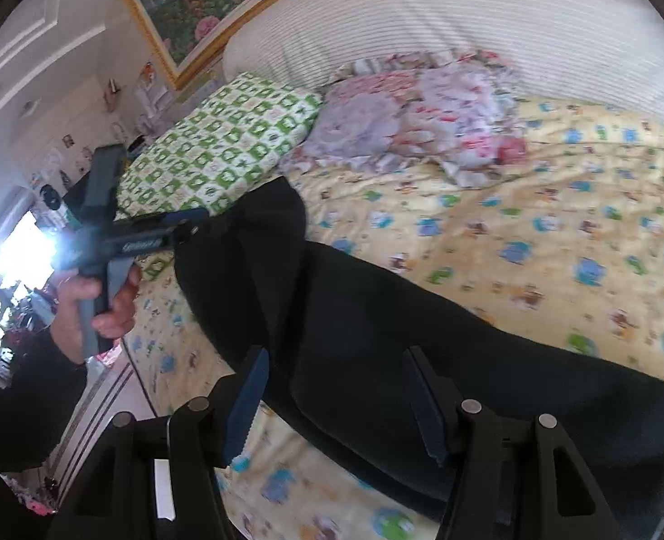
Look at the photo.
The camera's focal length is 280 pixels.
Checking: how far is the yellow patterned bed sheet at (x=541, y=234) from my camera right now?
[A] 21.7 centimeters [B] 12.4 centimeters [C] 66.5 centimeters [D] 38.0 centimeters
A
camera to the green checked pillow at (x=228, y=143) distance pls
[A] 29.9 centimeters [B] 55.4 centimeters
B
Calculate the distance from the green checked pillow at (x=228, y=143) to the yellow patterned bed sheet at (x=541, y=234).
[A] 42.7 centimeters [B] 60.8 centimeters
B
